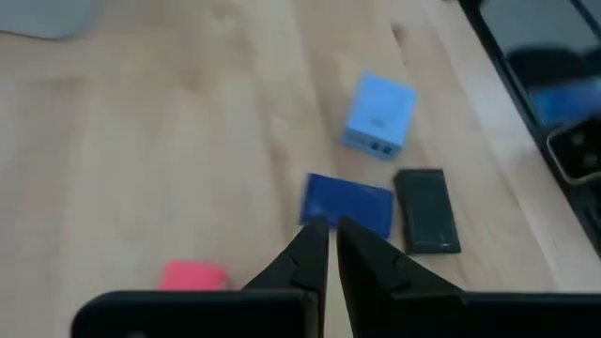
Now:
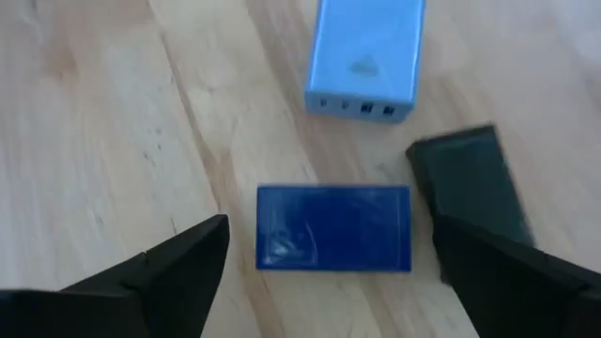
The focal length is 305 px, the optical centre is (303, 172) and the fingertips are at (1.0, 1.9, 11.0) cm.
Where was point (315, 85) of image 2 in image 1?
[350, 125]
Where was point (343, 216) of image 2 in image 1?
[355, 198]
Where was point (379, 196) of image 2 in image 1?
[376, 192]
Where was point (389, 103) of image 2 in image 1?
[389, 144]
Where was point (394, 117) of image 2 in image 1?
[389, 155]
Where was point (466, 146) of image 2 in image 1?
[427, 178]
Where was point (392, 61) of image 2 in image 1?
[393, 123]
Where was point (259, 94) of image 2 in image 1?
[312, 126]
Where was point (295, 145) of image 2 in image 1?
[328, 157]
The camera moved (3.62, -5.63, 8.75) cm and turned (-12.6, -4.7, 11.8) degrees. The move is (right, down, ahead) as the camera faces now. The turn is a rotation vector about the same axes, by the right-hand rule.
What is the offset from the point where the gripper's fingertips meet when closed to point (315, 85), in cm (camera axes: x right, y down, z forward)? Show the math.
In image 1: (350, 125)
Lens distortion: small
Without the rotation = (350, 125) rotated by (12.6, 4.7, -11.8) degrees = (361, 39)
Disparity in x = 361 - 315 = 46 px
Pixels from centre = 361 - 303 = 58 px
Depth = (focal length · move right - pixels from centre · move ahead) / disparity = (305 · 3.62 - 58 · 8.75) / 46 = (1104.1 - 507.5) / 46 = 596.6 / 46 = 13.0 cm
Right of the camera = (x - centre x) · depth / focal length = (315 - 303) · 13.0 / 305 = 0.5 cm
Down from the camera = (y - centre y) · depth / focal length = (85 - 172) · 13.0 / 305 = -3.7 cm
Offset = (right, down, depth) - fingertips = (0.5, -3.7, 13.0) - (1.0, 1.9, 11.0) = (-0.5, -5.6, 2.0) cm
Would closing now pinch that exact spot? no
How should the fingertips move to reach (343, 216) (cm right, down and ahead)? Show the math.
In image 1: (355, 198)
Lens distortion: small
Without the rotation = (355, 198) rotated by (12.6, 4.7, -11.8) degrees = (379, 117)
Disparity in y = 117 - 216 = -99 px
Pixels from centre = 117 - 172 = -55 px
Depth = (focal length · move down - pixels from centre · move ahead) / disparity = (305 · (-5.63) - (-55) · 8.75) / (-99) = (-1717.15 - (-481.25)) / (-99) = -1235.9 / (-99) = 12.5 cm
Right of the camera = (x - centre x) · depth / focal length = (343 - 303) · 12.5 / 305 = 1.6 cm
Down from the camera = (y - centre y) · depth / focal length = (216 - 172) · 12.5 / 305 = 1.8 cm
Offset = (right, down, depth) - fingertips = (1.6, 1.8, 12.5) - (1.0, 1.9, 11.0) = (0.6, -0.1, 1.5) cm
Would closing now pinch that exact spot? maybe
